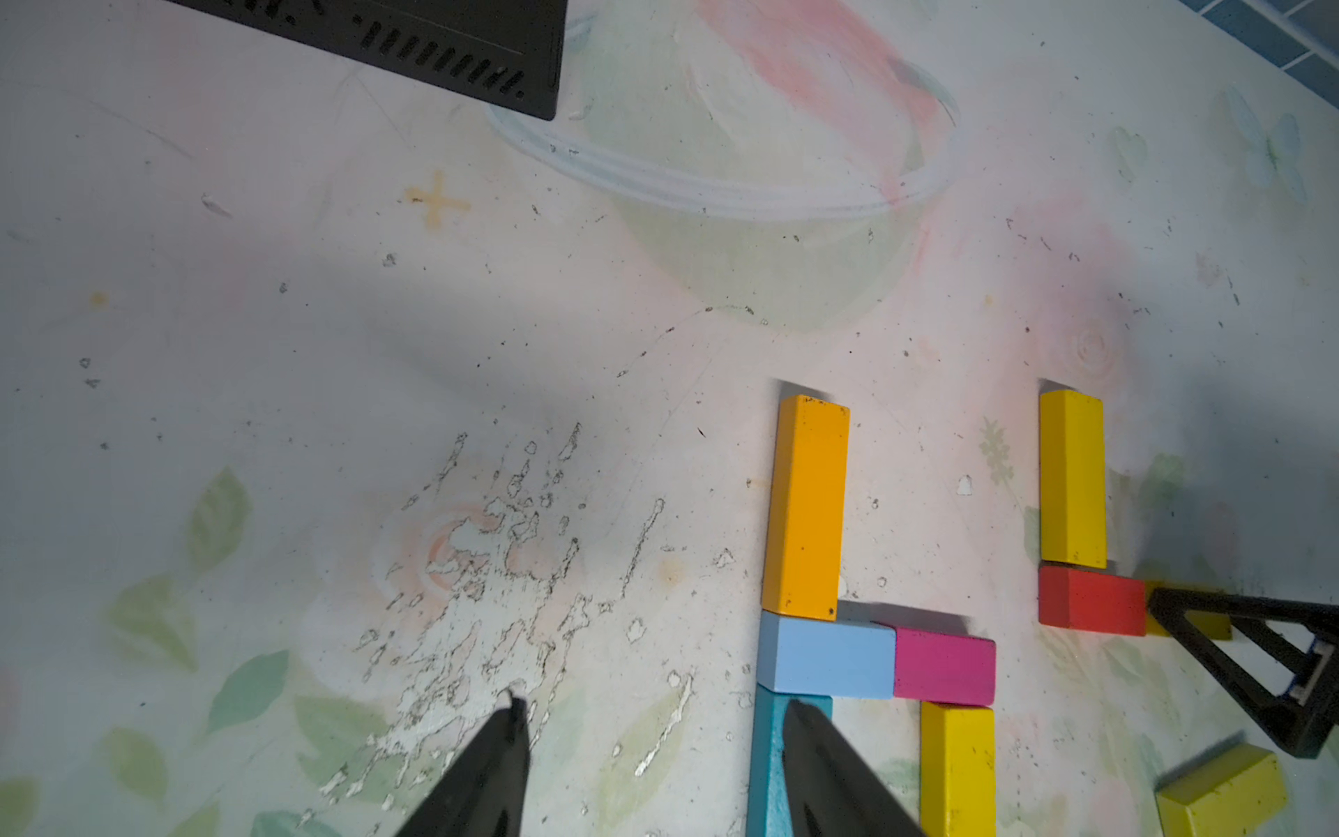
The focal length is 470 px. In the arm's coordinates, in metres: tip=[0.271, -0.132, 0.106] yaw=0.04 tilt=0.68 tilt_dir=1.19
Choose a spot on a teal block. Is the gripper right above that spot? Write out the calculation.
Teal block: pixel (767, 782)
Spot straight below the gripper: (581, 608)
Gap right in the picture ≈ 0.073 m
Gap up in the picture ≈ -0.065 m
Picture right, in the arm's axes = (cos(yaw), sin(yaw)) = (cos(0.04), sin(0.04)) = (0.999, 0.040)
Picture up, in the arm's axes = (-sin(yaw), cos(yaw)) = (-0.040, 0.999)
Move = gap right × picture right + gap up × picture up = 0.073 × (0.999, 0.040) + (-0.065) × (-0.040, 0.999) = (0.076, -0.062) m
Target = tip + move = (0.271, -0.132) + (0.076, -0.062) = (0.347, -0.194) m
Distance to move = √(0.076² + (-0.062)²) = 0.098 m
Lined up (within 0.02 m)? 0.098 ≥ 0.02, so no
